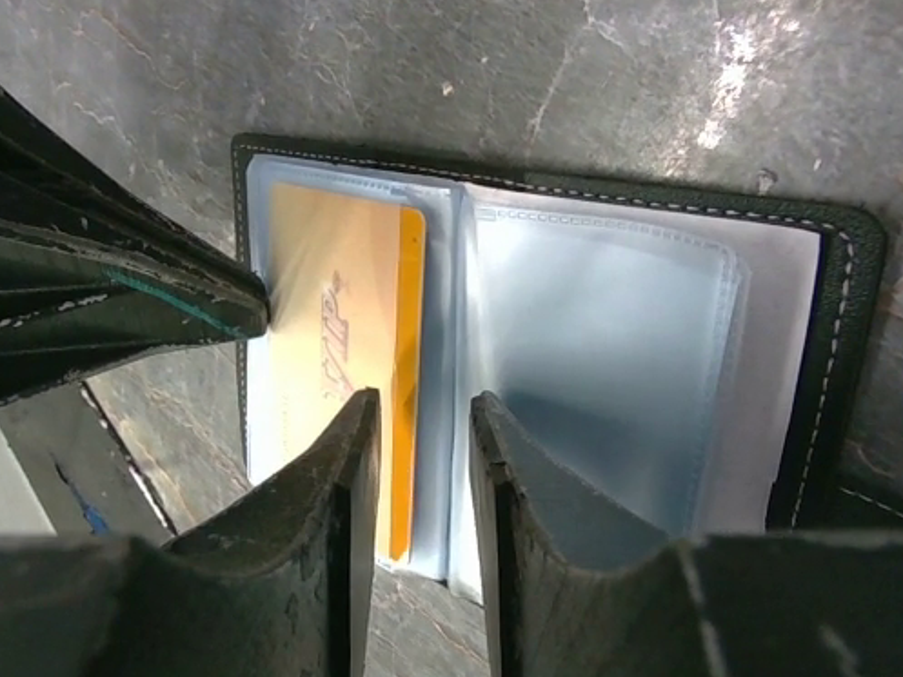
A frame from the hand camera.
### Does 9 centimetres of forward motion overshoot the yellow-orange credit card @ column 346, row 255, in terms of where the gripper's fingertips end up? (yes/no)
Yes

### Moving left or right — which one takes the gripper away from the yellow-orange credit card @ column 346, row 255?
Right

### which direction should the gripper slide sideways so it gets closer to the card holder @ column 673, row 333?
Right

